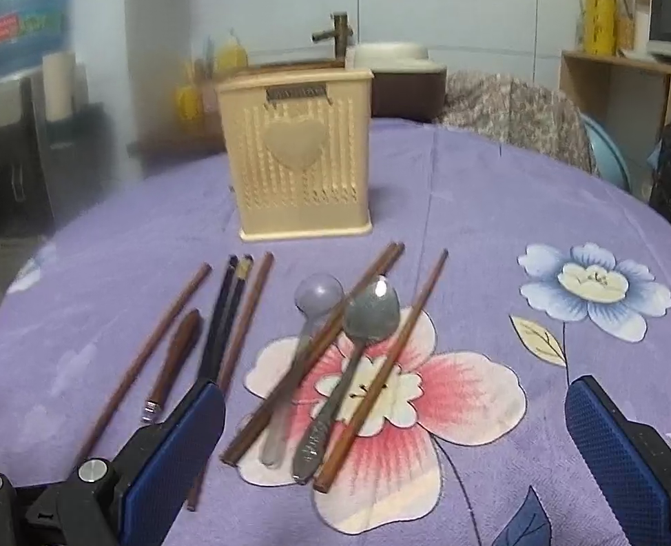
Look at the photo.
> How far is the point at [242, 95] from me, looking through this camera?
Roughly 34.4 centimeters
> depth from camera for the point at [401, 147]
Roughly 66.6 centimeters
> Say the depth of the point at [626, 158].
Roughly 109.3 centimeters
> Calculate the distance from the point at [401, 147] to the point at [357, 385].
Roughly 50.9 centimeters
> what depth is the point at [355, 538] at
Roughly 16.2 centimeters
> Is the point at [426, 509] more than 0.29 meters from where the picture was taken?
No
